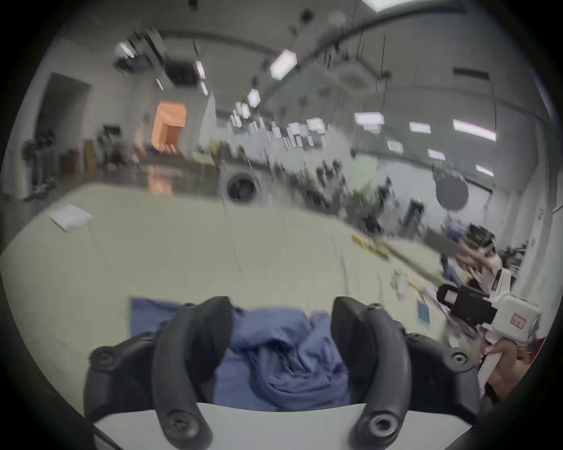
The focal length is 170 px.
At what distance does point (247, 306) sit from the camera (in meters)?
0.354

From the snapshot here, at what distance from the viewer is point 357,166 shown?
17.981ft

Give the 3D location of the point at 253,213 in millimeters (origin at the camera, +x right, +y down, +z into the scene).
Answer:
(-165, -68, 952)

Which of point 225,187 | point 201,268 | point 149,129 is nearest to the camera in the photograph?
point 201,268

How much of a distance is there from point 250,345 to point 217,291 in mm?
165

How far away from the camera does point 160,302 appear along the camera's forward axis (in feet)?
0.859

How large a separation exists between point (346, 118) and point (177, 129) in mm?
7177

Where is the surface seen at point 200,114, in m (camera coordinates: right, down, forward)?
(-3.065, -4.189, 4.882)

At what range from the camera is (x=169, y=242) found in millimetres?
456

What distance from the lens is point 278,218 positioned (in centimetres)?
101.0

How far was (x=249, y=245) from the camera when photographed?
611 mm

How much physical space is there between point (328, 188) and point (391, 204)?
6.729 feet

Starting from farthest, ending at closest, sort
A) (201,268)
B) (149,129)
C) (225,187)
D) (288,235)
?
(149,129) → (225,187) → (288,235) → (201,268)

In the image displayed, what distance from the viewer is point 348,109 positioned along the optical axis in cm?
606.2

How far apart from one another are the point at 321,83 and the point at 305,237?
28.638ft

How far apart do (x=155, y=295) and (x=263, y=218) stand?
27.45 inches

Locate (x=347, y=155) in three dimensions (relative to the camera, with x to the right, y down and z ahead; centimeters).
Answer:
(304.6, -325.6, 690.1)

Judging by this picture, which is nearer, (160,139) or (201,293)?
(201,293)

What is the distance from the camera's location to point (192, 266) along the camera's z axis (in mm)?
405

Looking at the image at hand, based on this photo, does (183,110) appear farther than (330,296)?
Yes

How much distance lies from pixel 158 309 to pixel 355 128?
28.323 feet

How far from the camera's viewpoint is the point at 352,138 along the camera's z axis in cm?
662.5

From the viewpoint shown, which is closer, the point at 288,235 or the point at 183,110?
the point at 288,235
